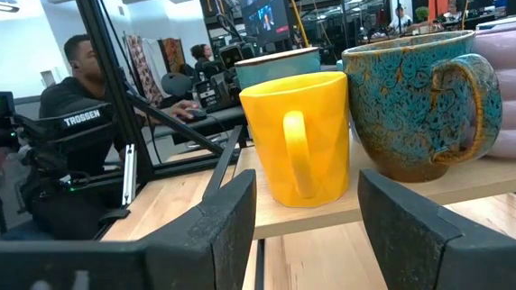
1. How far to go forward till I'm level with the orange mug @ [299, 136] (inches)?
2.9 inches.
